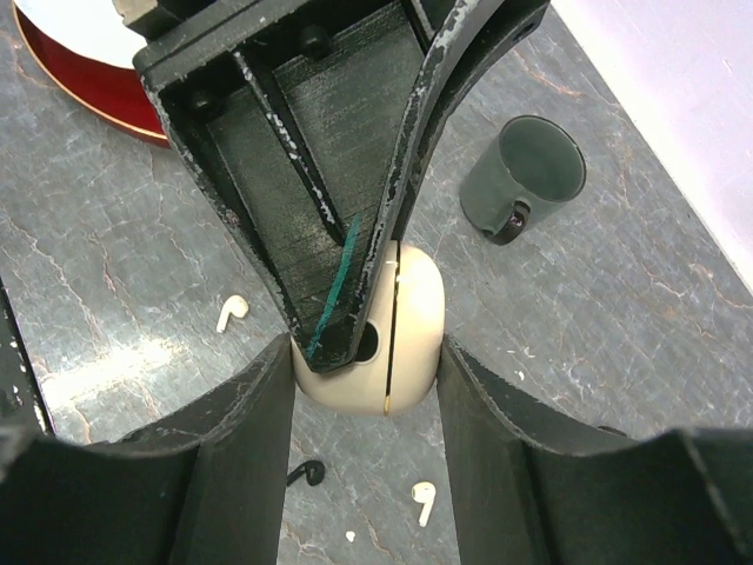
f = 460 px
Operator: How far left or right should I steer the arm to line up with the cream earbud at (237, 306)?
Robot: left by 106 mm
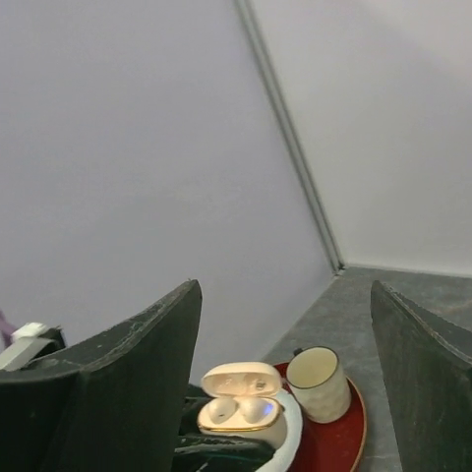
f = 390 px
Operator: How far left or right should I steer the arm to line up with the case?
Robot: left by 27 mm
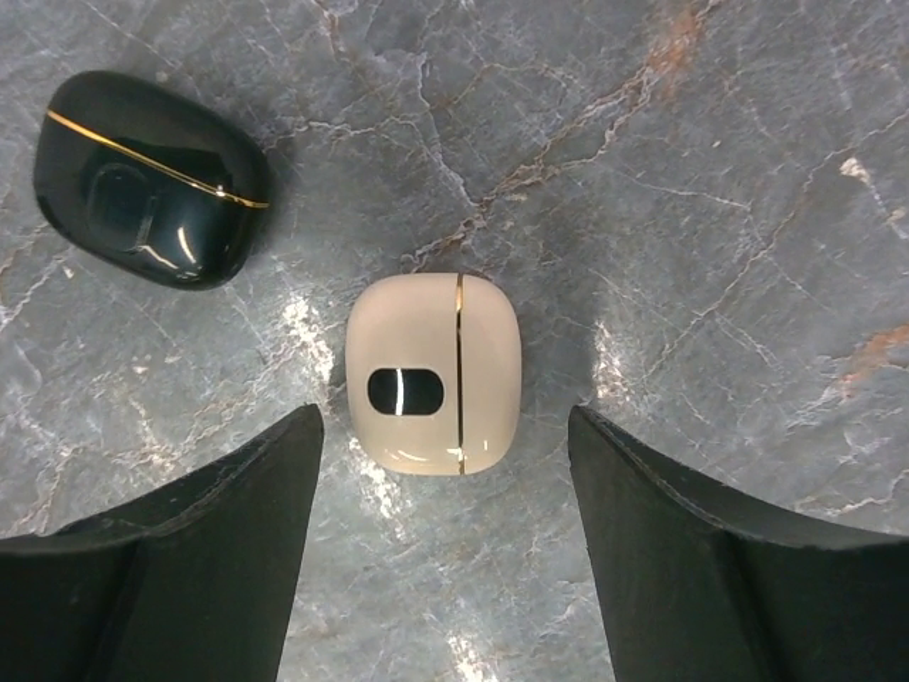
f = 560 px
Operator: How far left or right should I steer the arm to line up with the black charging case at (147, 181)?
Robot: left by 68 mm
